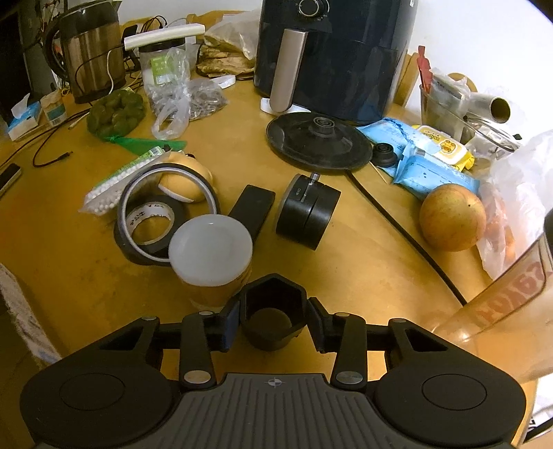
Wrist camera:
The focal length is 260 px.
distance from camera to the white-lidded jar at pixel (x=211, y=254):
16 centimeters
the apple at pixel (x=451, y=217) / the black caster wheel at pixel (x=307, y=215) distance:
15 centimeters
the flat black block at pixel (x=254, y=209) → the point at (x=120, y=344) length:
19 centimeters
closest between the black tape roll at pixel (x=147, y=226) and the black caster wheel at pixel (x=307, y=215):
the black caster wheel
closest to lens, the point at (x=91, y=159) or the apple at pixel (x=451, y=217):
the apple at pixel (x=451, y=217)
